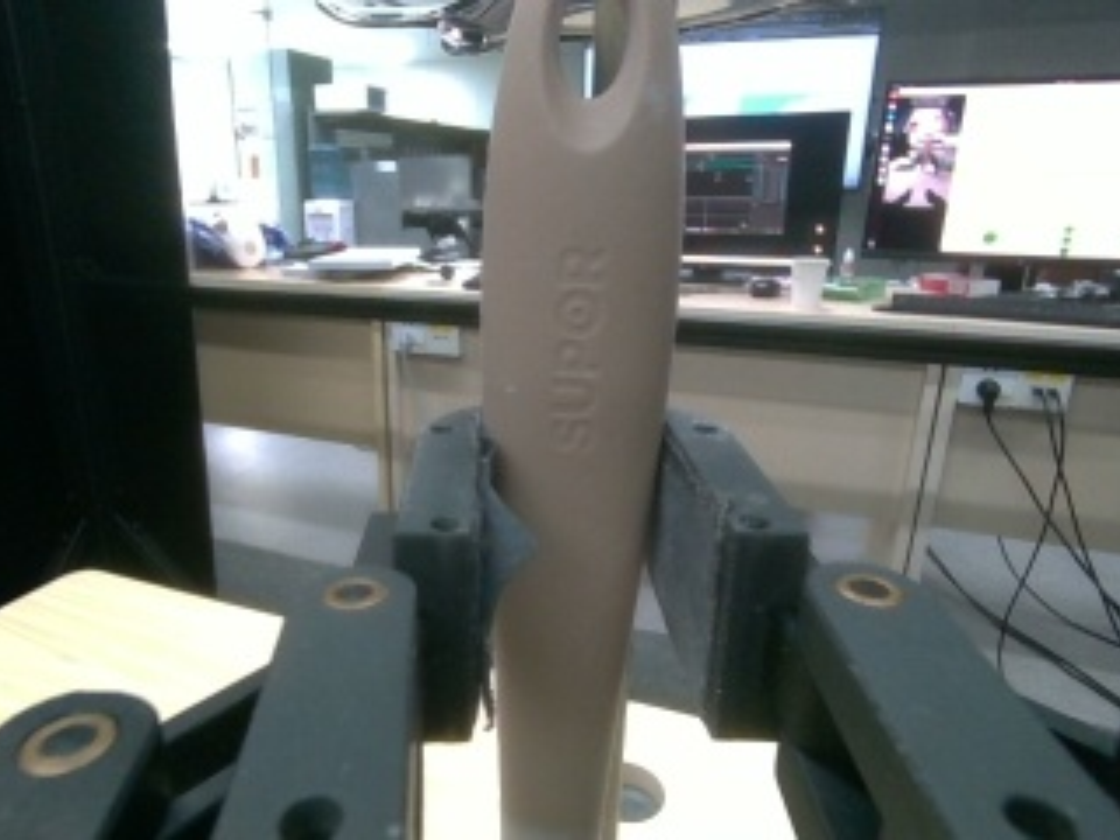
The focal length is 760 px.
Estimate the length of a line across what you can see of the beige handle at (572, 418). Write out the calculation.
Physical size ≈ 2.2 cm
Edge pixels: (486, 414), (660, 424)
Apparent size = sqrt((660 - 486)^2 + (424 - 414)^2) = 174 px
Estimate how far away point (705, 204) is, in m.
1.890
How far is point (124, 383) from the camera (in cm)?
146.9
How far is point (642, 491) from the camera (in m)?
0.100
